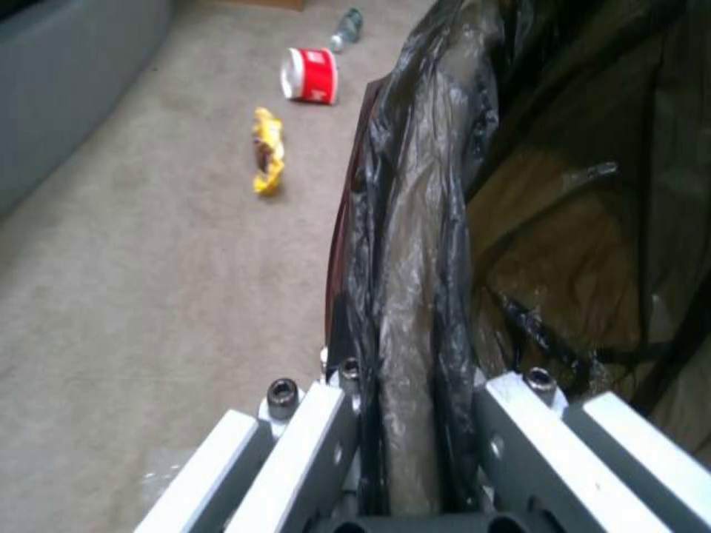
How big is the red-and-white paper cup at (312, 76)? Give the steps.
True size ~ 14.1 cm
Edge pixels: (281, 76), (337, 76)
Apparent size = 337 - 281 = 56 px
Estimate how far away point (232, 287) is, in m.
0.54
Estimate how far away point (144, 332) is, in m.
0.48
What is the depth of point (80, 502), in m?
0.36
